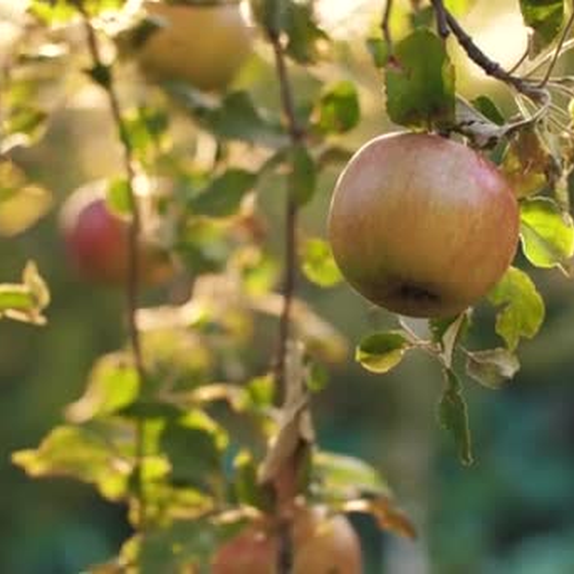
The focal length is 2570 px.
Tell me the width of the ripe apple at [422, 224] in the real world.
7.0 centimeters
